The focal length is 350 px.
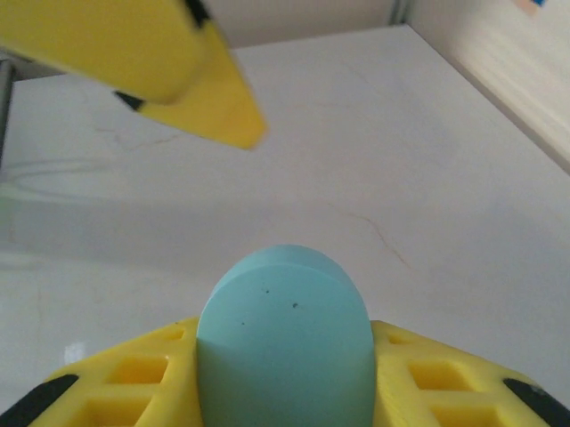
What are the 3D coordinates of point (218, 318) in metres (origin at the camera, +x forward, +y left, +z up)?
(0.074, 0.013, -0.023)

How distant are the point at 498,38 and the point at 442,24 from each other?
5.13 inches

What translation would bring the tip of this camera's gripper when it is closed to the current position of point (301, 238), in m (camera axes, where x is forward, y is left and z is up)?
(0.296, -0.020, 0.004)

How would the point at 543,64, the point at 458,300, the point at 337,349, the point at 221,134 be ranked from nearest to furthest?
1. the point at 337,349
2. the point at 221,134
3. the point at 458,300
4. the point at 543,64

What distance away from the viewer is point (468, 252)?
38.8cm

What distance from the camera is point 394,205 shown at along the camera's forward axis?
422 millimetres

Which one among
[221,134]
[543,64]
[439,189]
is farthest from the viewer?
[543,64]

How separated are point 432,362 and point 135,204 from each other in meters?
0.40

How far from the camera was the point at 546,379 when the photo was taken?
313 millimetres

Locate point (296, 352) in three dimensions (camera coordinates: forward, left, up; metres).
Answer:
(0.071, -0.003, -0.029)

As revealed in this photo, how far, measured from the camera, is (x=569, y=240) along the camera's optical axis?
40.2 centimetres

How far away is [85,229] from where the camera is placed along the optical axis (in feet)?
1.27

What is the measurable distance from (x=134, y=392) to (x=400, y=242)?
14.50 inches

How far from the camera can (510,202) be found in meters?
0.43

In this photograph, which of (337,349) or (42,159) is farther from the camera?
(42,159)

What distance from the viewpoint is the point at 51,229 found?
0.38 metres

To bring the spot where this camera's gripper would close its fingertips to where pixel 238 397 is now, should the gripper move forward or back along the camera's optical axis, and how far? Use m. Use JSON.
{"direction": "back", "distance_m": 0.023}

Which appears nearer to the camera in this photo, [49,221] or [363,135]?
[49,221]

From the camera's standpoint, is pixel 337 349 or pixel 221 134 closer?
pixel 337 349

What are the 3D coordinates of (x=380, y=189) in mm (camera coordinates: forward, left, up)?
(435, -123, 28)

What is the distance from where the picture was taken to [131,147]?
18.17 inches

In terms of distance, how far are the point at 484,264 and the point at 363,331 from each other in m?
0.37

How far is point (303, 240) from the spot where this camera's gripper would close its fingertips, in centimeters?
29.5

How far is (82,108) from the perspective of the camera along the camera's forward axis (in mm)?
504

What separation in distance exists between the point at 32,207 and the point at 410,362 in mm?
458

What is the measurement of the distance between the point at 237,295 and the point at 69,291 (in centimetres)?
34.3

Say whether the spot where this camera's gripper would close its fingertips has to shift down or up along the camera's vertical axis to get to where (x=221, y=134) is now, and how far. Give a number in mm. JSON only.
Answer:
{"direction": "up", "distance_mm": 68}
